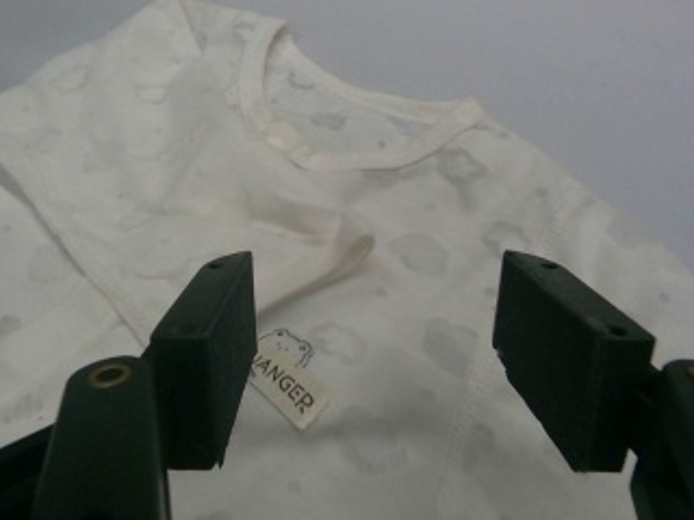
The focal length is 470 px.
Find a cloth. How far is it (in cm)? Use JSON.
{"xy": [183, 148], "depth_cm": 19.1}
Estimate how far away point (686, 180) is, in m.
0.176
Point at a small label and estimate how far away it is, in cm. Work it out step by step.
Pixel: (285, 382)
Edges: (268, 397), (307, 359)
Apparent span = √((307 − 268)² + (397 − 359)²) = 54 px
True span ≈ 1.5 cm
Depth = focal length × true span / apparent span = 470 × 1.5 / 54 = 13.1 cm
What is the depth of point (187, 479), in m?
0.125
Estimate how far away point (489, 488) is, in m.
0.122
